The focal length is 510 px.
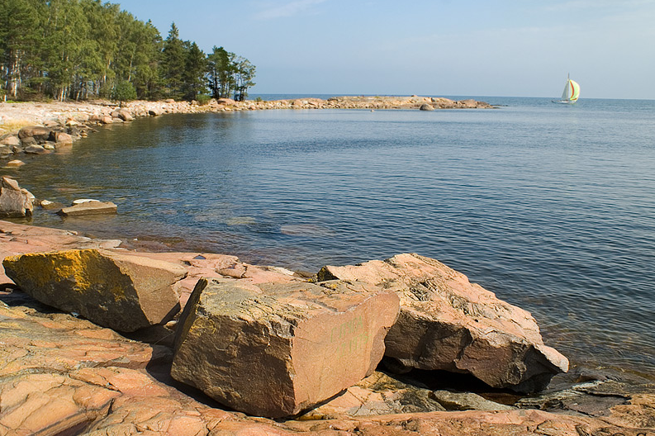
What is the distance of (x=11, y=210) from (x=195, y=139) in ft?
121

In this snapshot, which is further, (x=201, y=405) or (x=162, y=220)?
(x=162, y=220)

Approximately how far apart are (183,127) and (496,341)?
66985mm

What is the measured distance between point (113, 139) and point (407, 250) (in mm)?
43019

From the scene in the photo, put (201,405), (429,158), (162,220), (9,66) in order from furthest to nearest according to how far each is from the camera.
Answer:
(9,66) > (429,158) > (162,220) > (201,405)

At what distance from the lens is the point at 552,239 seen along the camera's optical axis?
20.5m

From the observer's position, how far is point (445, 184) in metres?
32.1

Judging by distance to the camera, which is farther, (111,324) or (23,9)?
(23,9)

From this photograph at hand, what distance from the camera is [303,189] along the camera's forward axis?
30.2 meters

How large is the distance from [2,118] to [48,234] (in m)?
37.2

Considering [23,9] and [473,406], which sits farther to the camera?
[23,9]

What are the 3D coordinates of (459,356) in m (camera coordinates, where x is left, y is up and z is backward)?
(-2.38, -2.49, -9.19)

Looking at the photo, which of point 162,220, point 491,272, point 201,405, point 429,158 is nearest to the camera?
point 201,405

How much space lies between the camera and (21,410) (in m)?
5.61

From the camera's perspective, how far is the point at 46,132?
4668cm

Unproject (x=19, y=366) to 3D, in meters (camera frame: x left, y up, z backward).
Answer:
(4.00, -1.92, -6.55)

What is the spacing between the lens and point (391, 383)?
884cm

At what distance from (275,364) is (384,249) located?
12626mm

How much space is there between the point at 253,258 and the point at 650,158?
4318 centimetres

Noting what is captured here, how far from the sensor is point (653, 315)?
546 inches

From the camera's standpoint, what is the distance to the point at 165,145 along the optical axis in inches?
1964

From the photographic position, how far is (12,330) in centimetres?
752

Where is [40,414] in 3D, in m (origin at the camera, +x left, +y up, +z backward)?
(3.19, -2.18, -5.63)
